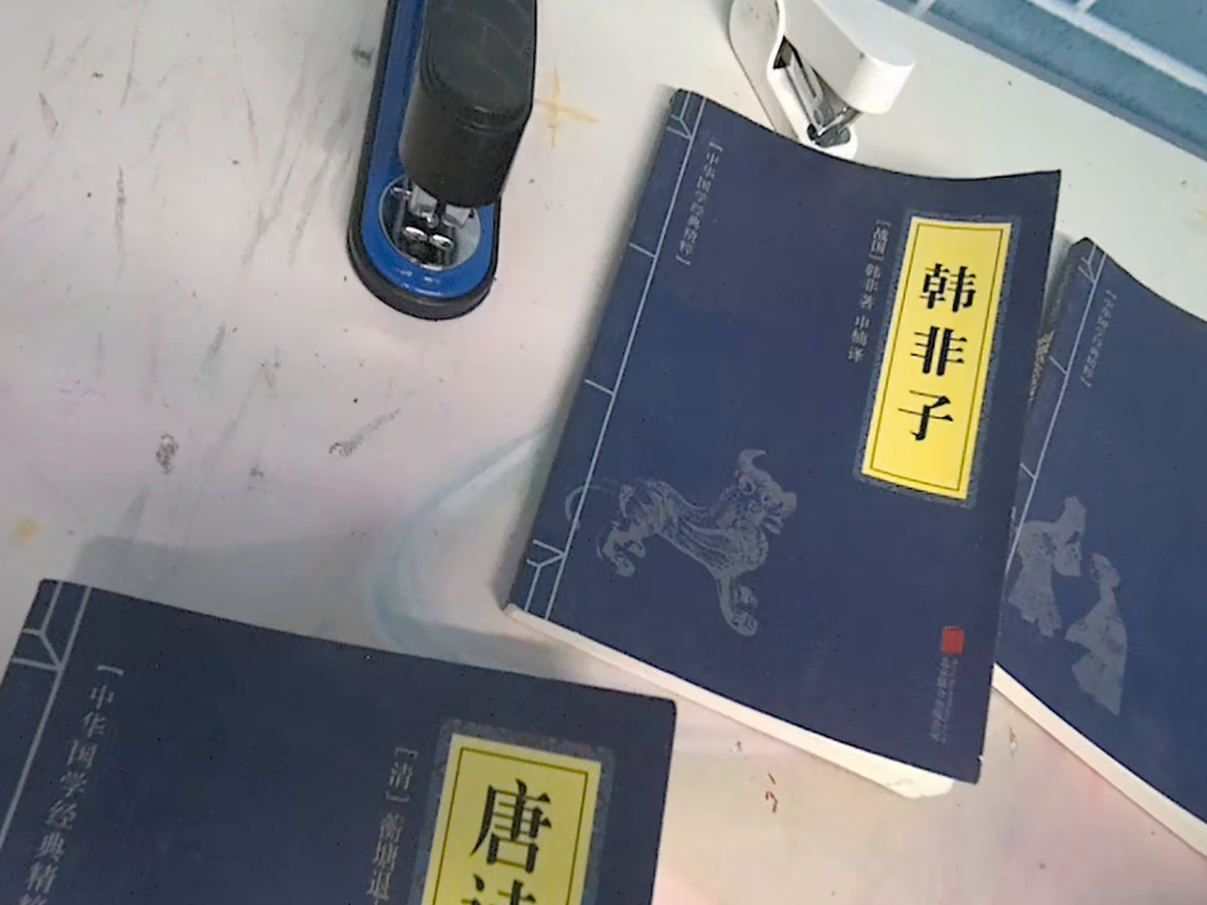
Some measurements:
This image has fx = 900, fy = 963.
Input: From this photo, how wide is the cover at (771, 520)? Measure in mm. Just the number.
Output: 127
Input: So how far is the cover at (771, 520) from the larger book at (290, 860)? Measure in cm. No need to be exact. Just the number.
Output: 15
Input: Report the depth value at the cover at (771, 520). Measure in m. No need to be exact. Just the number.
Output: 0.25
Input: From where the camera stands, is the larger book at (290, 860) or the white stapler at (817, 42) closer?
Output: larger book
